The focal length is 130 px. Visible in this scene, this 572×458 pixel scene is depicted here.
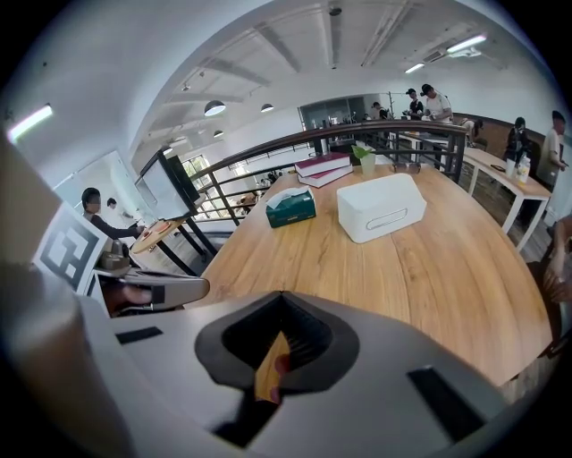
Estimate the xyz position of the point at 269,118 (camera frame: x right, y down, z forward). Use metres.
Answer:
(-0.636, -4.573, 4.853)

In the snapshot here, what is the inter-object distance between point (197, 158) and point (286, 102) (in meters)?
4.313

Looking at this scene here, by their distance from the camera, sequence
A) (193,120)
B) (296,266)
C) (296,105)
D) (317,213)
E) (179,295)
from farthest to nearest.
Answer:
(296,105), (193,120), (317,213), (296,266), (179,295)

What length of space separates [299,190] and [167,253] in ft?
5.007

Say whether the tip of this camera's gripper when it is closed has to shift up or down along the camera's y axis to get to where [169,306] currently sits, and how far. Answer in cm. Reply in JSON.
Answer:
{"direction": "down", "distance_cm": 3.1}

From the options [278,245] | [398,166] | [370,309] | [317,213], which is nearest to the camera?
[370,309]

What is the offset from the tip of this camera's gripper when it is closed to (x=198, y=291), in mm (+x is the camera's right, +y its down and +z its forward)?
(-96, 26, 30)

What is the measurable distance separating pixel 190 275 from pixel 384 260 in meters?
1.803

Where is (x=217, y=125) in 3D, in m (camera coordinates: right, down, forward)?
(-2.917, -4.371, 4.743)

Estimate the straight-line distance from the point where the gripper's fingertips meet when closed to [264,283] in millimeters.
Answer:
218

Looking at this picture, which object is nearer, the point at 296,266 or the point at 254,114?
the point at 296,266

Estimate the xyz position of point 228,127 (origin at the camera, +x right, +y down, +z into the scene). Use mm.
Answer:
(-2455, -4304, 4896)

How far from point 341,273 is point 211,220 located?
7.492 feet

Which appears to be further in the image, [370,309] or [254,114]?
[254,114]

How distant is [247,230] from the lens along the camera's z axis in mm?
499

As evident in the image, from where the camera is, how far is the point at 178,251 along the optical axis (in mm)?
1999

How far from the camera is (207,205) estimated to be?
2.535 meters

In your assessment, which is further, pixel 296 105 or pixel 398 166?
pixel 296 105

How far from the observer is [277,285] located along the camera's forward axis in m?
0.290

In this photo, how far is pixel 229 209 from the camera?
68.03 inches

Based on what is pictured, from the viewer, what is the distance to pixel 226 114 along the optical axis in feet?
14.912

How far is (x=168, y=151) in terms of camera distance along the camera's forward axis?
3.451m

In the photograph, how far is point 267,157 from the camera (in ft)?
18.944

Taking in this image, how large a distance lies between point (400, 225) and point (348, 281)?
0.711 feet

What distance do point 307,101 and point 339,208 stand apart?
256.10 inches

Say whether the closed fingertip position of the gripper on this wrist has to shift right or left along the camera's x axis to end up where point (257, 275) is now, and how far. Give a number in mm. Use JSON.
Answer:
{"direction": "left", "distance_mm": 60}

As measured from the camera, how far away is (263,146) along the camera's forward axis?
1091 millimetres
